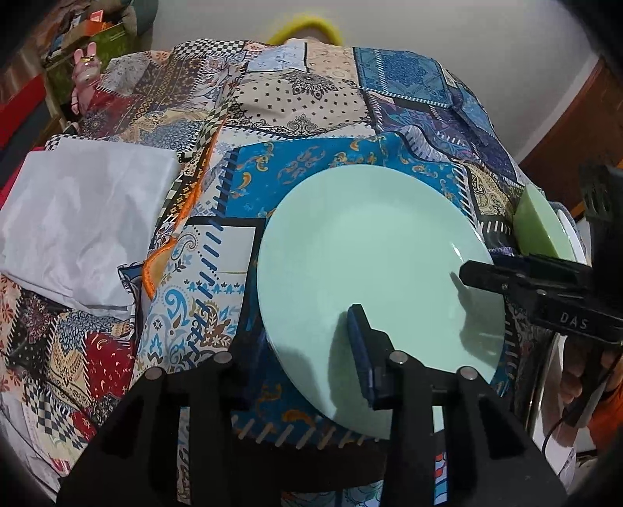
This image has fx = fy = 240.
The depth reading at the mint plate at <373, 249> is 14.6 centimetres.
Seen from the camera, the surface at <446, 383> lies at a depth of 6.6 centimetres.
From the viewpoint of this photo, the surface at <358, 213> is 15.1 centimetres away.
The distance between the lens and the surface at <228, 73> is 47.0 centimetres.
